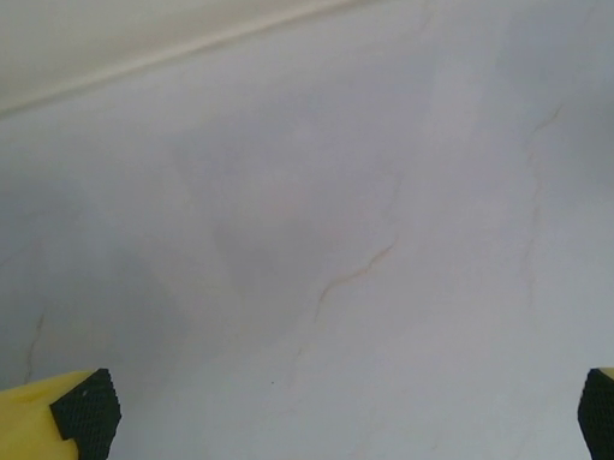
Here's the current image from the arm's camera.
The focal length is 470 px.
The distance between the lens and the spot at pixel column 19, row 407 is 79 mm.
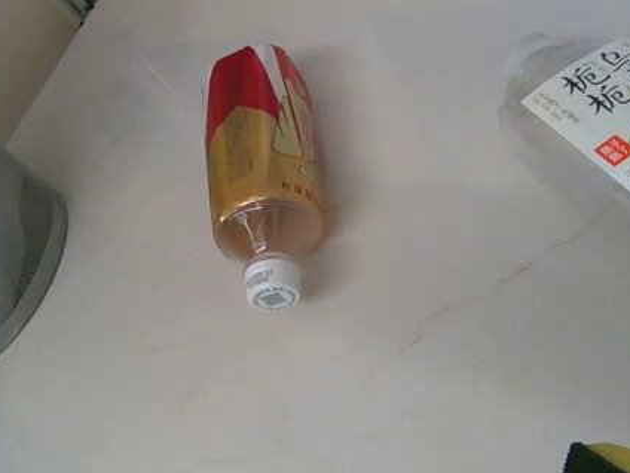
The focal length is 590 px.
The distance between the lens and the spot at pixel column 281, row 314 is 351 mm.
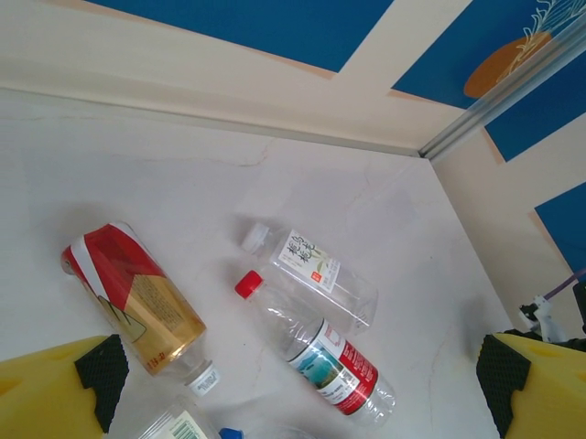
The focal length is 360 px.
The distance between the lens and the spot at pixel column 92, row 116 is 457 mm.
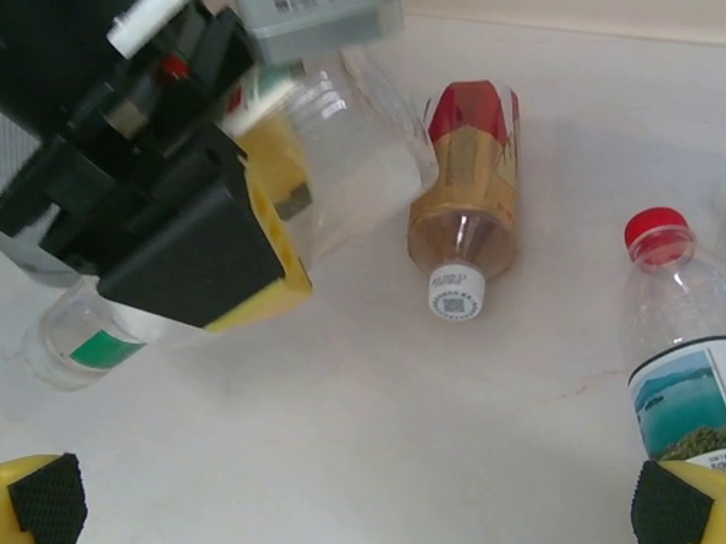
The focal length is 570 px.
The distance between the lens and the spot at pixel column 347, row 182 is 202 mm.
